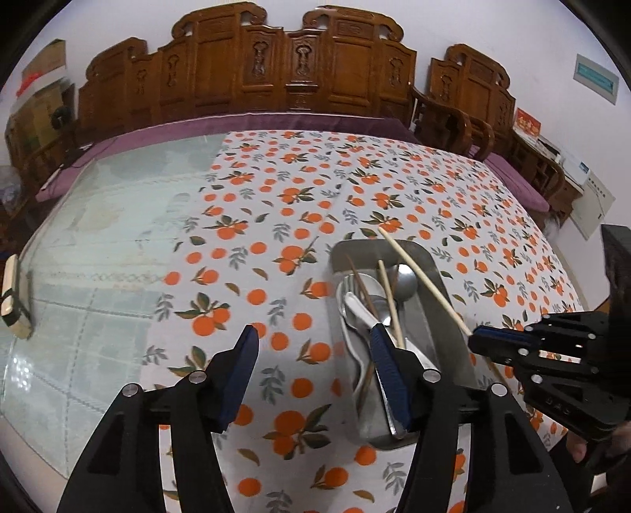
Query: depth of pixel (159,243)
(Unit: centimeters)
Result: 31.1 centimeters.
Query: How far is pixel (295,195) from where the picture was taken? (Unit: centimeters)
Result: 39.3 centimeters.
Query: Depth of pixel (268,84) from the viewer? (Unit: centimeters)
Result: 94.4 centimeters.
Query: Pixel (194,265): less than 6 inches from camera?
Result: No.
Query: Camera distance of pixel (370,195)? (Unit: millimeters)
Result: 414 millimeters.
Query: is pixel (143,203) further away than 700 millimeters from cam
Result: No.
